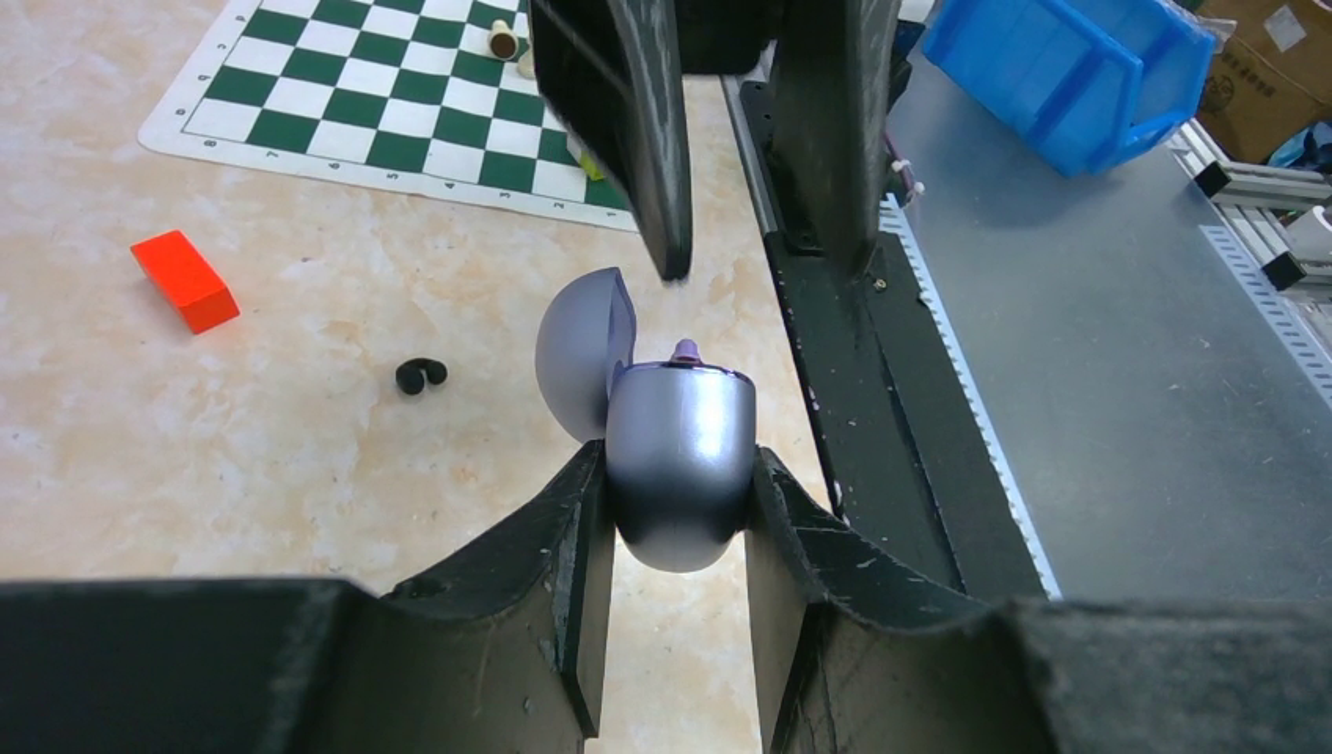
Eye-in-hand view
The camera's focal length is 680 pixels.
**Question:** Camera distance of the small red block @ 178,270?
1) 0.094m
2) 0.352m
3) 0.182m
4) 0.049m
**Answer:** 2) 0.352m

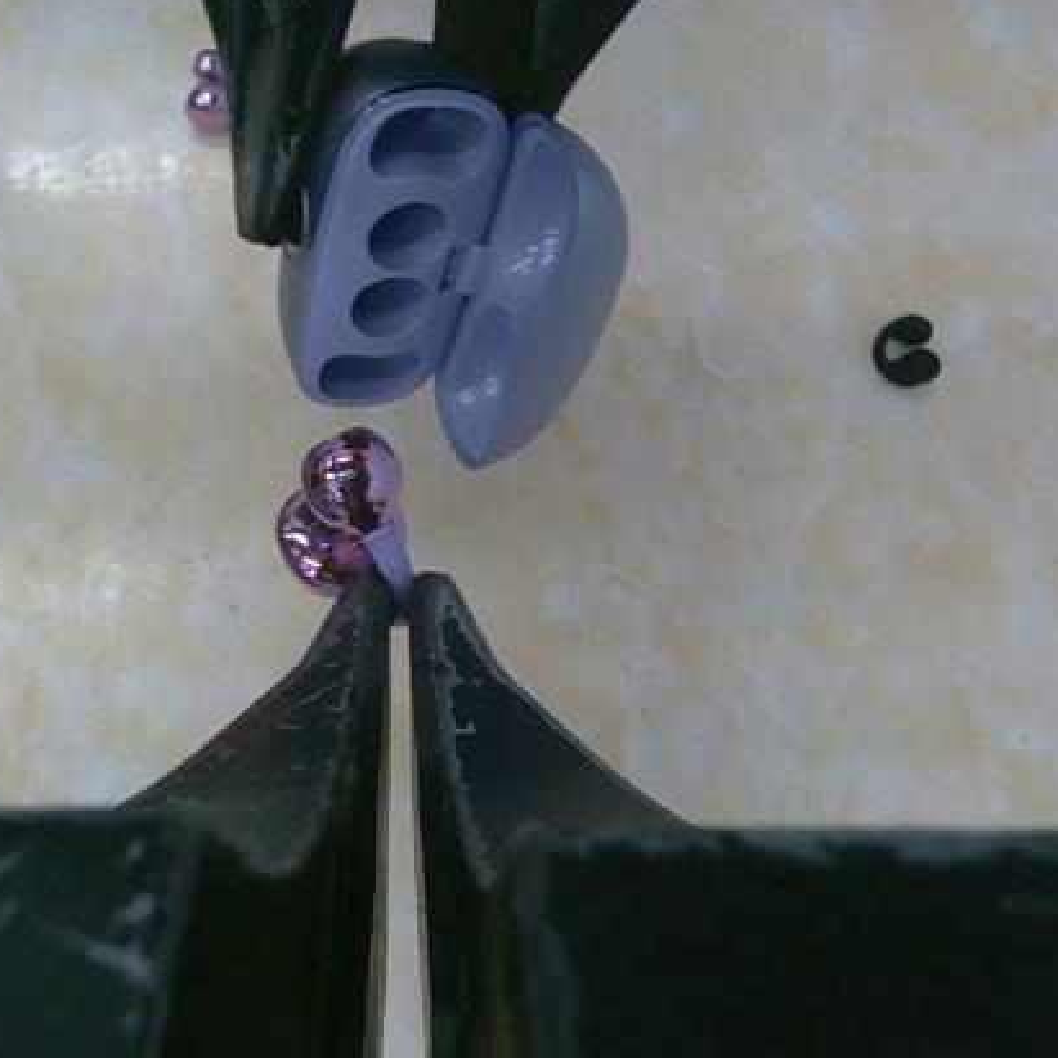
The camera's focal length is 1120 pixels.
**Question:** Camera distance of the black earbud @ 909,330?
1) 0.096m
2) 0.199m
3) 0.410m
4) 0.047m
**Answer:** 3) 0.410m

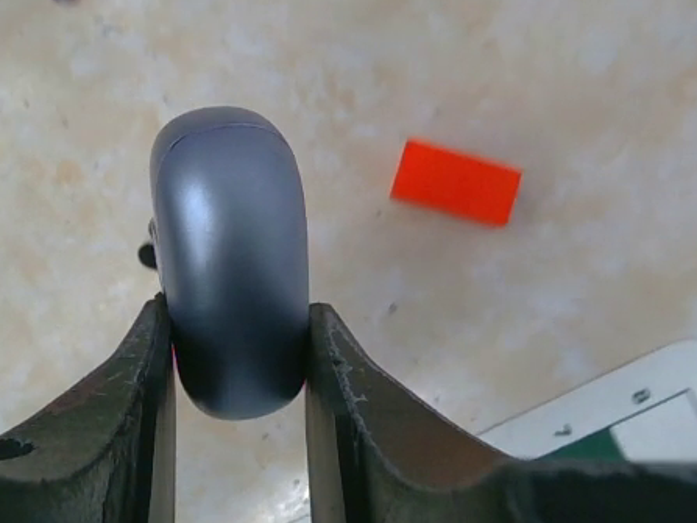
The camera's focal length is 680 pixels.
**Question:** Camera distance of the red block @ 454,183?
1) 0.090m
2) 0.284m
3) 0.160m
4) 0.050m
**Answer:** 2) 0.284m

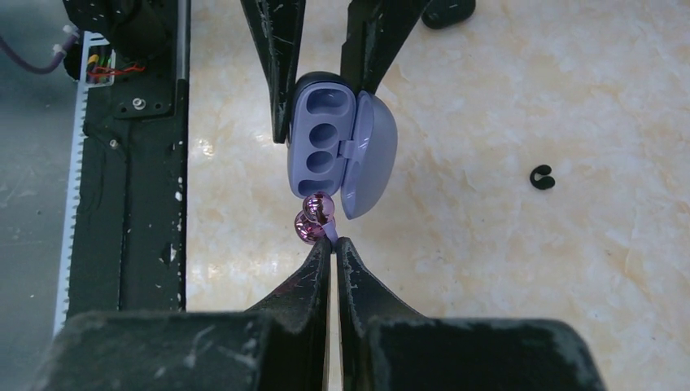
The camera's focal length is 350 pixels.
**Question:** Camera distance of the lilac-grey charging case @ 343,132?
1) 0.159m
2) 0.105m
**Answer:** 1) 0.159m

